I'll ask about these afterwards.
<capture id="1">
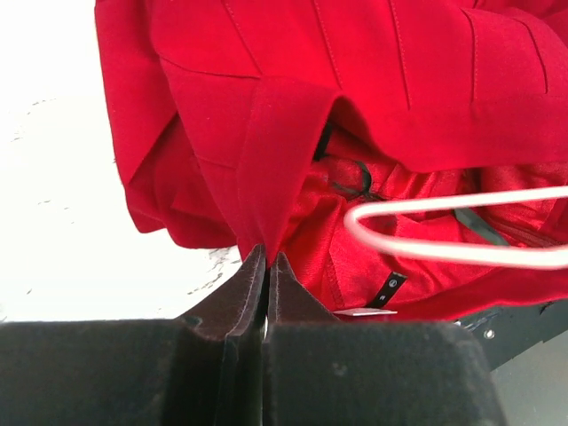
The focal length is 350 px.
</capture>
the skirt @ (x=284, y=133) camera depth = 0.149 meters
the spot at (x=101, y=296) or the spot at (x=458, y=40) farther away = the spot at (x=101, y=296)
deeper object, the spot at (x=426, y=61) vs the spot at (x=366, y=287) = the spot at (x=366, y=287)
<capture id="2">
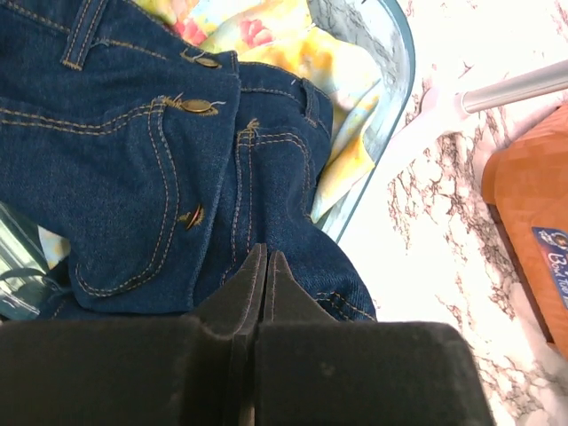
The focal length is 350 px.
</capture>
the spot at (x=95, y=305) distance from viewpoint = 0.208 meters
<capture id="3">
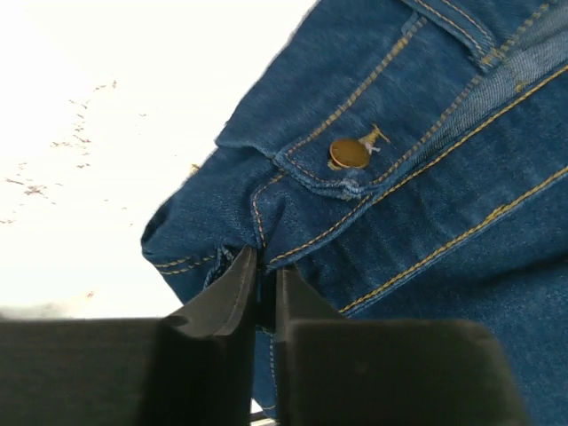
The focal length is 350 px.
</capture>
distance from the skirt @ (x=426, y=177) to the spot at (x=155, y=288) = 0.167 meters
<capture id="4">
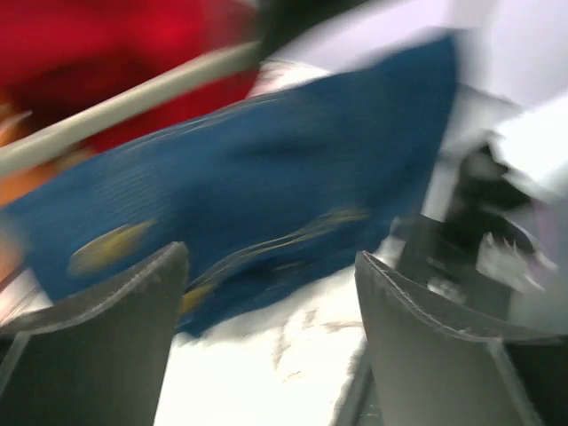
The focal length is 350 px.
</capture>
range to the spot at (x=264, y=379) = 0.373 meters
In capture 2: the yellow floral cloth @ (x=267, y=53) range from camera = 0.309 meters
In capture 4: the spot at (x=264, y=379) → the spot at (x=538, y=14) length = 0.611 meters
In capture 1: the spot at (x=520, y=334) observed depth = 0.374 meters
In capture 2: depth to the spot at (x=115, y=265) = 0.209 meters
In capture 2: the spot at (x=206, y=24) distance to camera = 0.291 meters
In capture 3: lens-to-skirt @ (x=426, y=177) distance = 0.165 meters
